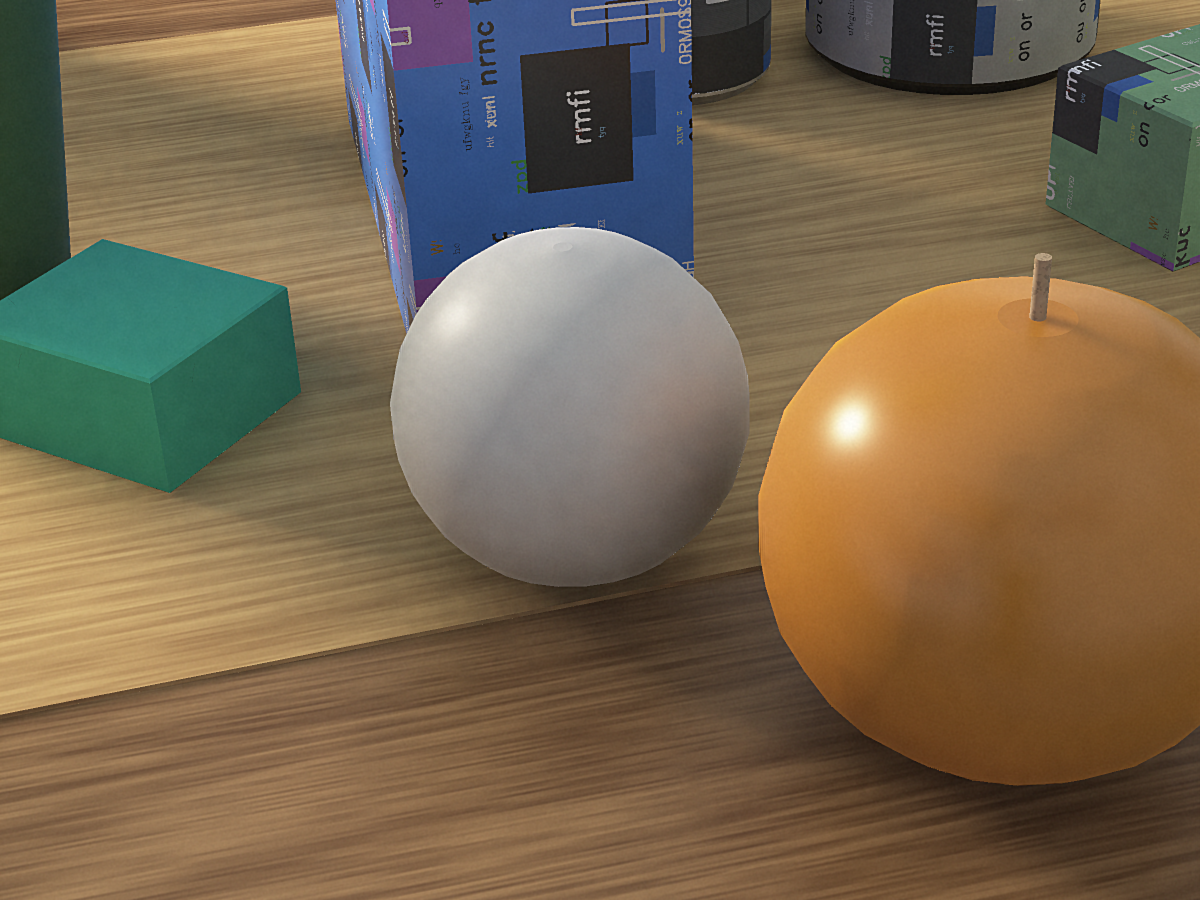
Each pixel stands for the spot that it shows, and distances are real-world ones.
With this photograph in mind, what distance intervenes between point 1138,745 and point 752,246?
218mm

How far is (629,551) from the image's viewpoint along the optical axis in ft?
1.15

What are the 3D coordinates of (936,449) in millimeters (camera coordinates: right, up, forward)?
(48, 0, 290)

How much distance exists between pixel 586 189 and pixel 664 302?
75 mm

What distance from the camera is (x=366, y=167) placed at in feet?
1.69

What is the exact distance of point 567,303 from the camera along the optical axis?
341 millimetres

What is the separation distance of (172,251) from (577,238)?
0.588 feet

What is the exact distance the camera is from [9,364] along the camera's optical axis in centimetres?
41.4

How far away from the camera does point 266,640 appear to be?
1.204 ft

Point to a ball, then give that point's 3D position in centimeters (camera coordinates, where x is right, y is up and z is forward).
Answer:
(570, 407), at (-0.5, 0.7, 33.6)

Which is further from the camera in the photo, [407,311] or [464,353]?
[407,311]

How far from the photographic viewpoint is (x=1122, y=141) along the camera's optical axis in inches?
18.64

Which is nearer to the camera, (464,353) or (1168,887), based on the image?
(1168,887)

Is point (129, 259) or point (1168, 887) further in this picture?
point (129, 259)

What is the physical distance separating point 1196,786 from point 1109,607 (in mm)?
60

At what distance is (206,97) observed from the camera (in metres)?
0.58

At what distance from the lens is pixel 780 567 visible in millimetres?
312

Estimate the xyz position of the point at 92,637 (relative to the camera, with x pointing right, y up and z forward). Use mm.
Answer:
(-93, -34, 370)
